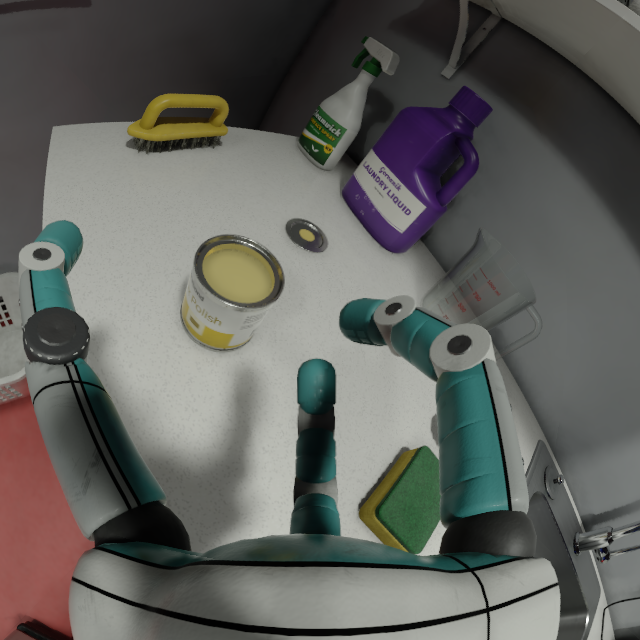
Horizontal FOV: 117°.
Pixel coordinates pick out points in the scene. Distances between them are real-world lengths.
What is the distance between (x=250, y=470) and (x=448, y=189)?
0.439m

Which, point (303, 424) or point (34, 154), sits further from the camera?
point (34, 154)

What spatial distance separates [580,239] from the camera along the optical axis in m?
0.379

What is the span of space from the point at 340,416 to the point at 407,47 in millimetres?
729

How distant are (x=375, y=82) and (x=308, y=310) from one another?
59.3 cm

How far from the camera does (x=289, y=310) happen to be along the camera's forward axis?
331mm

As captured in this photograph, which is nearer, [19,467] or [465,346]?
[465,346]

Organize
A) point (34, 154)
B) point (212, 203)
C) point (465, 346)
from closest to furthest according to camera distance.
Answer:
point (465, 346)
point (212, 203)
point (34, 154)

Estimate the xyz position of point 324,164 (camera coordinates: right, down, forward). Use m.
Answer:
(0.008, -0.293, 0.543)

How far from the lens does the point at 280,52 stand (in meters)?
0.665

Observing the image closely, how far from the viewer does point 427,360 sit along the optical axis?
8.5 centimetres

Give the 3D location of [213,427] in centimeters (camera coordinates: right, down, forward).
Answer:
(-8.3, 8.4, 22.7)

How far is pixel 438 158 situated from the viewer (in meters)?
0.406

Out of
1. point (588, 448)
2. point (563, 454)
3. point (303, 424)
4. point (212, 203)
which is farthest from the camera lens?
point (563, 454)

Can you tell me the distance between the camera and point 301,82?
0.718 meters

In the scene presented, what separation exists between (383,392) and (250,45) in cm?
89.9

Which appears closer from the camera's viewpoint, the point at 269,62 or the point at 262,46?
the point at 262,46

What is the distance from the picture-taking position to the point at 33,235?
0.686m

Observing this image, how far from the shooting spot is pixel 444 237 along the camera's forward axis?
56.9cm

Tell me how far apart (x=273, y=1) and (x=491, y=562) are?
0.981 meters

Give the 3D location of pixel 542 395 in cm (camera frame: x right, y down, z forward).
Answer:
(42.0, 14.3, 47.9)

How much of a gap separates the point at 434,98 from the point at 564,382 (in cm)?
59.8

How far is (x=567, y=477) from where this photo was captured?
445 millimetres
